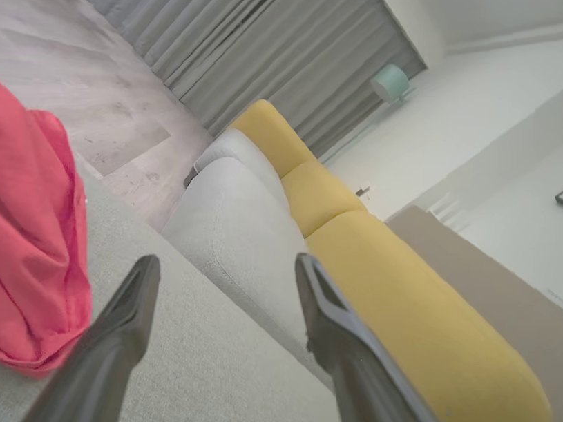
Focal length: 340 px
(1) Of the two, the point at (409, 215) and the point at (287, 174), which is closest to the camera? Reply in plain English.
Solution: The point at (409, 215) is closer to the camera.
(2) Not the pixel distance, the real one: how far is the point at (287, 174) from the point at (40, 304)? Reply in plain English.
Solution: Around 2.72 m.
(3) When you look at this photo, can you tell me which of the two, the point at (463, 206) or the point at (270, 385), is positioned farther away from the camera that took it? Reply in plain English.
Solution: The point at (463, 206) is deeper.
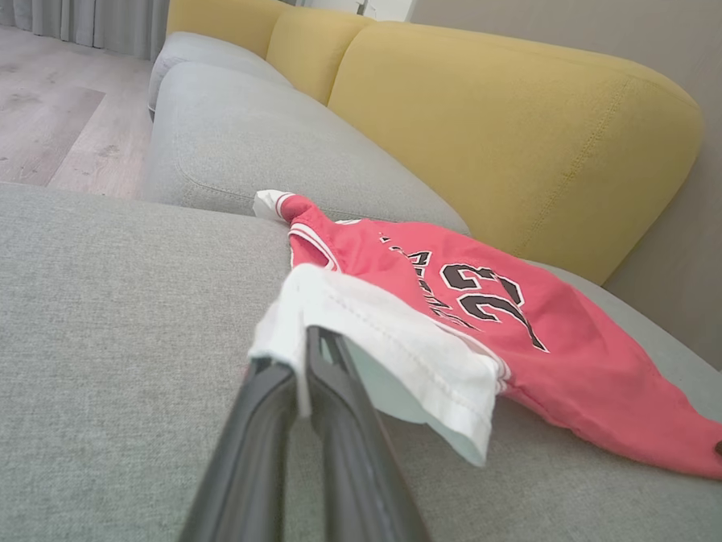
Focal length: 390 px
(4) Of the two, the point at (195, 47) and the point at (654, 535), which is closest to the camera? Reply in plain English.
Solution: The point at (654, 535) is closer to the camera.
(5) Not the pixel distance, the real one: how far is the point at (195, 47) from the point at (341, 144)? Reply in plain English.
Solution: Around 1.31 m.
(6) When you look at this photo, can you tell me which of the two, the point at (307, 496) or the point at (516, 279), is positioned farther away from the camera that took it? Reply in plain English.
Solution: The point at (516, 279) is deeper.
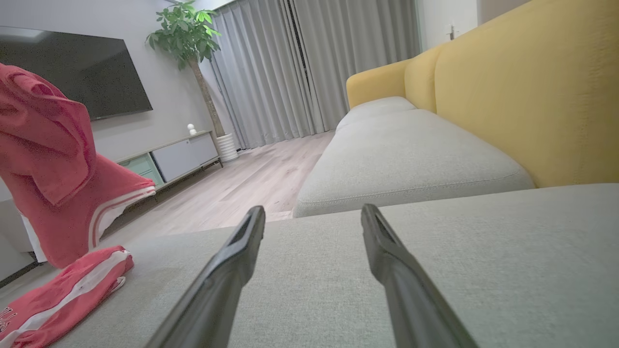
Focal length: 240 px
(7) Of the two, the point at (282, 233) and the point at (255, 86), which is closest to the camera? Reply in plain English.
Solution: The point at (282, 233) is closer to the camera.
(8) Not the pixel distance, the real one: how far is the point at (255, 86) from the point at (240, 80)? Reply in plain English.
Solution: Around 0.26 m.
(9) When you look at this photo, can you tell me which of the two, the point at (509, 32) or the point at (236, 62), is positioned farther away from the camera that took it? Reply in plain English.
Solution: The point at (236, 62) is deeper.
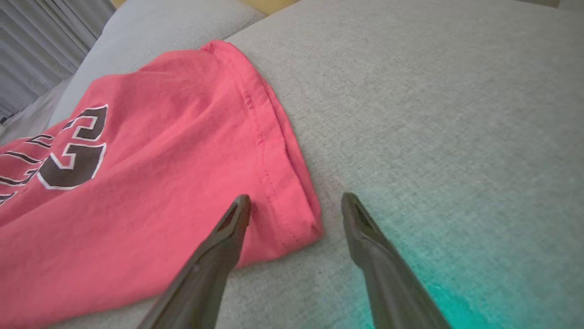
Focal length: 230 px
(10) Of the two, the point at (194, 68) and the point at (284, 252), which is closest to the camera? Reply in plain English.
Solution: The point at (284, 252) is closer to the camera.
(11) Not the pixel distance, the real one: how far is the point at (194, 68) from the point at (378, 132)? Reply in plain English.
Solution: Around 0.17 m.
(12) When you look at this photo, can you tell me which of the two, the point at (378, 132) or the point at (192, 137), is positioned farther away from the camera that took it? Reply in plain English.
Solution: The point at (192, 137) is deeper.
